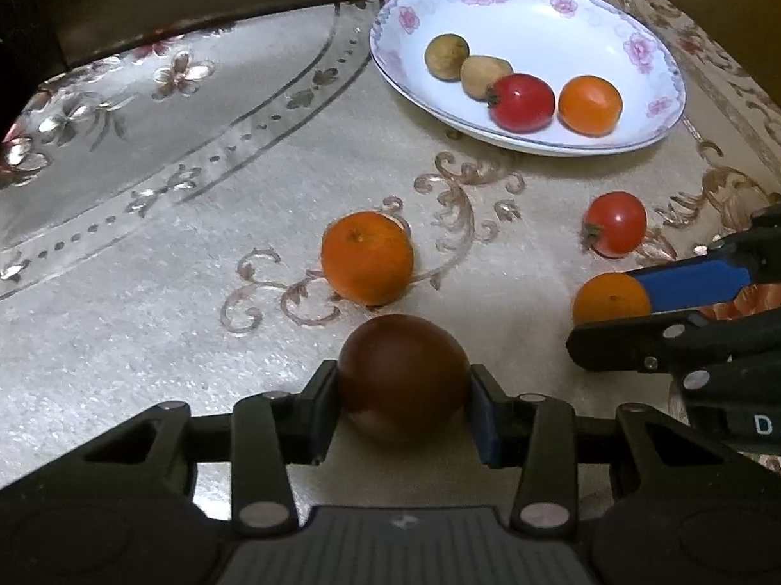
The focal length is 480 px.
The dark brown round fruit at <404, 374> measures 3.7 centimeters across.
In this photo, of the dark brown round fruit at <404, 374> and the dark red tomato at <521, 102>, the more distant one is the dark red tomato.
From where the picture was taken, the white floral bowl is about 28.1 centimeters away.
